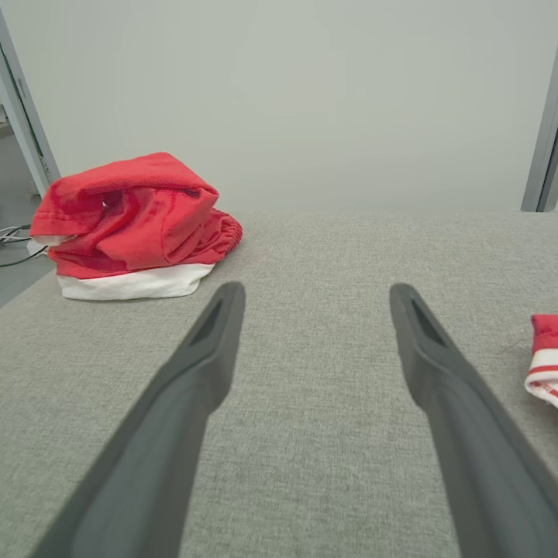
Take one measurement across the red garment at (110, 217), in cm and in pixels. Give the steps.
Real size ≈ 14.4 cm
Edges: (32, 227), (213, 204)
Size in the image = √((213 − 32)² + (227 − 204)²) = 182 px
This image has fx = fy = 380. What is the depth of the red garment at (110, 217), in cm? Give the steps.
Distance from the camera = focal length × real size ÷ size in the image = 380 × 14.4 ÷ 182 = 30.1 cm
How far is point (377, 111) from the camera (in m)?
0.66
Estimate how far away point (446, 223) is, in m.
0.40
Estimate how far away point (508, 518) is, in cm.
5.2
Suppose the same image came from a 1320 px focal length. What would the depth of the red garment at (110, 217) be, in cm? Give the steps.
Distance from the camera = focal length × real size ÷ size in the image = 1320 × 14.4 ÷ 182 = 104.4 cm
